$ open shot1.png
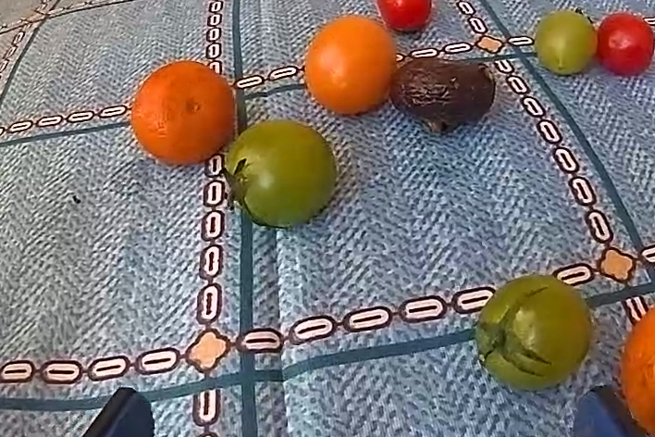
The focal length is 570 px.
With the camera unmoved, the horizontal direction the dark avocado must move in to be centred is left.
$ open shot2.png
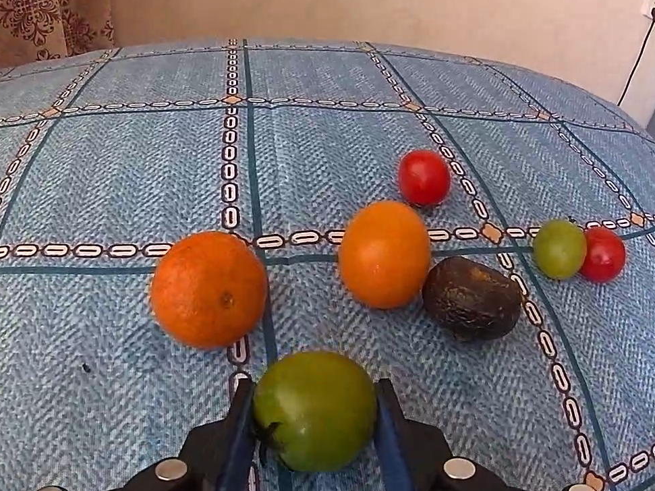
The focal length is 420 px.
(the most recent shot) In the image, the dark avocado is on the right.
